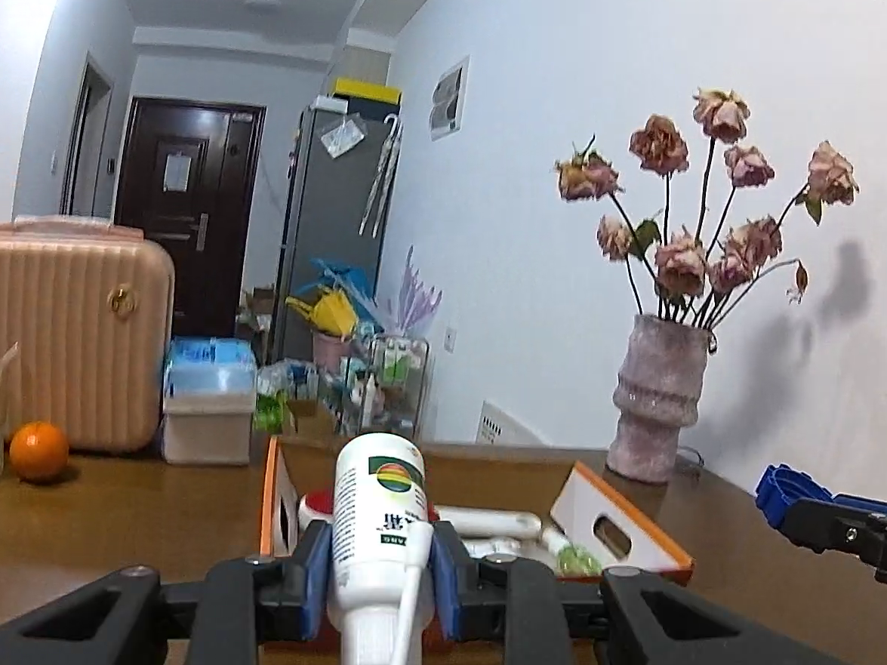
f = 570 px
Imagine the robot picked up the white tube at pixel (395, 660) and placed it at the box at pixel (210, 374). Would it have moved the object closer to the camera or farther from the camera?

farther

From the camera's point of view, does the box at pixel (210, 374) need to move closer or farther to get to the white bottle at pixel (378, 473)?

closer

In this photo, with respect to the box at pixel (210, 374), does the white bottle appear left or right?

right

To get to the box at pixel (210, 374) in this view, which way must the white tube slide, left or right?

left

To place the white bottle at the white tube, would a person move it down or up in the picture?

down

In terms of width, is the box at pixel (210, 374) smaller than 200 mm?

yes

